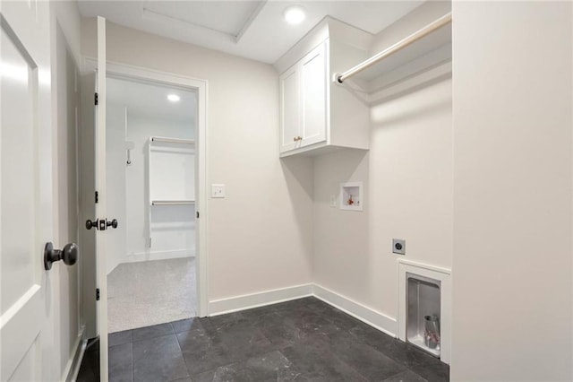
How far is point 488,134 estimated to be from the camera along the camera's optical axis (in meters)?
0.81

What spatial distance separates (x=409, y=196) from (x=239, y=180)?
57.1 inches

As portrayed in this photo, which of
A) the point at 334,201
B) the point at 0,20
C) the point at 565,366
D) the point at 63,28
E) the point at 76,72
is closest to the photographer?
the point at 0,20

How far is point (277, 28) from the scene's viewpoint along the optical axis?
85.6 inches

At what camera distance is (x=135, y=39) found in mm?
2240

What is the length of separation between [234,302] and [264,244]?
583mm

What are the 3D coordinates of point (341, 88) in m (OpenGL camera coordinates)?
(0.42, 0.79, -2.18)

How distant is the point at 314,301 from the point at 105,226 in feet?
6.49

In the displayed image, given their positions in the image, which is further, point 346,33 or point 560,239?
point 346,33

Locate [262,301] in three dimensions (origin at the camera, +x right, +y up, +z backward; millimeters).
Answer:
(-224, -1045, -2676)

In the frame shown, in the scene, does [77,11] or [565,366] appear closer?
[565,366]

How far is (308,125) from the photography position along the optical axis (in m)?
2.37

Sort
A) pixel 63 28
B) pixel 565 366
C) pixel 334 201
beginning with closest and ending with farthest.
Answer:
pixel 565 366
pixel 63 28
pixel 334 201

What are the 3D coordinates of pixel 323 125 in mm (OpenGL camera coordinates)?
(288, 503, -2191)

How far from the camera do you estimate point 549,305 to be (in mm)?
686

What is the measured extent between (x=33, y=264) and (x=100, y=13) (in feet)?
7.07

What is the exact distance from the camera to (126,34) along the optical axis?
2211mm

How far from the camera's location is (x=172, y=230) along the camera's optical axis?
4.84 m

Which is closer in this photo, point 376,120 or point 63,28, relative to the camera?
point 63,28

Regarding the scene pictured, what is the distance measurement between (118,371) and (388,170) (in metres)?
2.20

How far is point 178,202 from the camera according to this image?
4.75m

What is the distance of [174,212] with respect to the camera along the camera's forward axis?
4.88 metres

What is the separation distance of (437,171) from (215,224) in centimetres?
179
